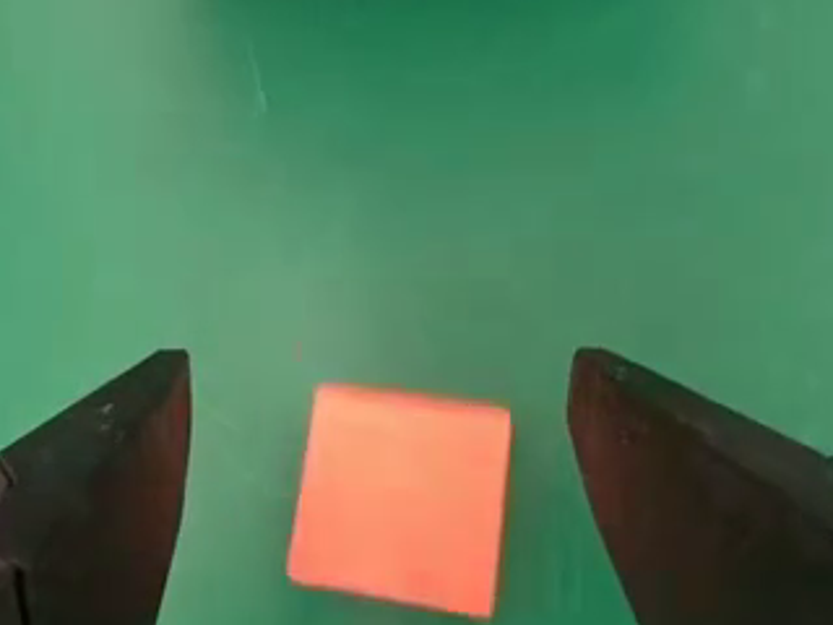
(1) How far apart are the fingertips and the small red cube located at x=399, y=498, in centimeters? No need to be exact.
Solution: Approximately 2 cm.
